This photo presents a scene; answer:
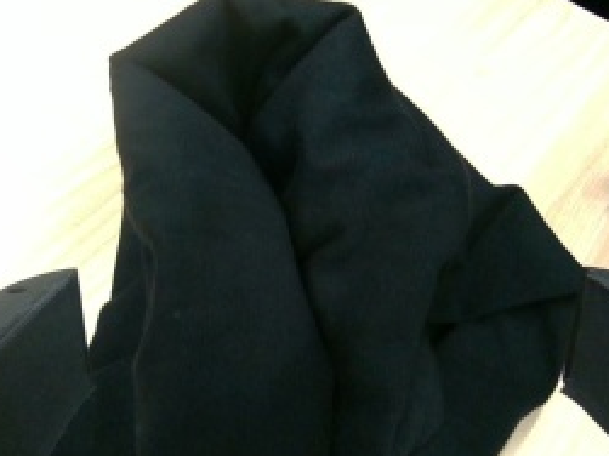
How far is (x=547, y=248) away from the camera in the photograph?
232mm

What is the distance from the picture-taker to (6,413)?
6.7 cm

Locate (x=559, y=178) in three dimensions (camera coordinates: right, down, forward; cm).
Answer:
(14.7, -2.9, 31.1)

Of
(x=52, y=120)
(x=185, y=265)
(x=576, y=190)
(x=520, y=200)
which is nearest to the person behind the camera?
(x=185, y=265)

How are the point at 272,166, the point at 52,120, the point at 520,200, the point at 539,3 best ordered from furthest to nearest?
the point at 539,3 → the point at 52,120 → the point at 520,200 → the point at 272,166

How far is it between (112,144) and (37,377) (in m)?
0.225

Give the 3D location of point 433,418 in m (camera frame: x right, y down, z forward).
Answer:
(0.039, 0.057, 0.158)

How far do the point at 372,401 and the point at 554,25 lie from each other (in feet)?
1.155

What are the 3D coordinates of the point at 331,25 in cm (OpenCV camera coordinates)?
(0.9, -6.8, 18.2)

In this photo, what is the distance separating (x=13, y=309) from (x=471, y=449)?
151 millimetres

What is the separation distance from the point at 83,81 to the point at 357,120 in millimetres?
203

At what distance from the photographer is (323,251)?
15.7cm

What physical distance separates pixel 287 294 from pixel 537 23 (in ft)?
1.117

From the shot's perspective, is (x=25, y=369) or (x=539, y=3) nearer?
(x=25, y=369)

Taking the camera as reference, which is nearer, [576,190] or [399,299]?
[399,299]

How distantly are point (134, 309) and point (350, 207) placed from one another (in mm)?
108

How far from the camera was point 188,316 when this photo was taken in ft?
0.439

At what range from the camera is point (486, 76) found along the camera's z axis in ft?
1.146

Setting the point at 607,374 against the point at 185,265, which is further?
the point at 185,265

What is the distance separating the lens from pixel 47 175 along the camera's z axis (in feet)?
0.866

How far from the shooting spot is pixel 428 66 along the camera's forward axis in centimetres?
34.7

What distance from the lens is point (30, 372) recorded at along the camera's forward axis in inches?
2.86

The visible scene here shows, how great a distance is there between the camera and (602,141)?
13.04 inches
